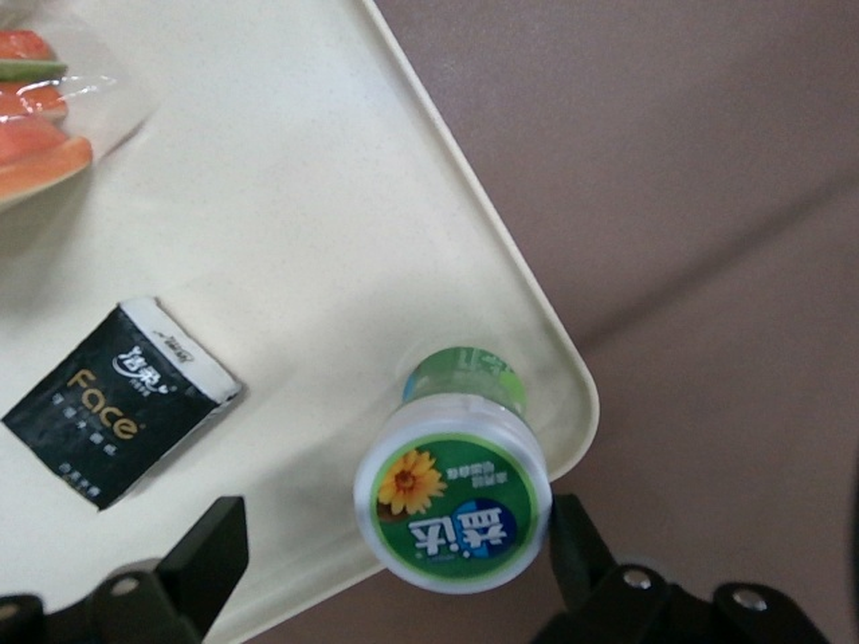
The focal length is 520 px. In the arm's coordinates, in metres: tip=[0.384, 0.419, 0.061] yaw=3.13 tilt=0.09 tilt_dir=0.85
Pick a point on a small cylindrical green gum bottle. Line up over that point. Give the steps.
Small cylindrical green gum bottle: at (452, 499)
Where the gripper would land: (402, 500)
Gap right in the picture ≈ 0.016 m
Gap up in the picture ≈ 0.009 m
Picture right, in the arm's axes = (cos(yaw), sin(yaw)) = (cos(3.13), sin(3.13)) = (-1.000, 0.012)
Picture up, in the arm's axes = (-sin(yaw), cos(yaw)) = (-0.012, -1.000)
Move = gap right · picture right + gap up · picture up = 0.016 · (-1.000, 0.012) + 0.009 · (-0.012, -1.000) = (-0.016, -0.009) m
Target = tip + move = (0.384, 0.419) + (-0.016, -0.009) = (0.368, 0.410) m
Distance to move = √((-0.016)² + (-0.009)²) = 0.018 m
Lined up already (within 0.02 m)? 0.018 < 0.02, so yes
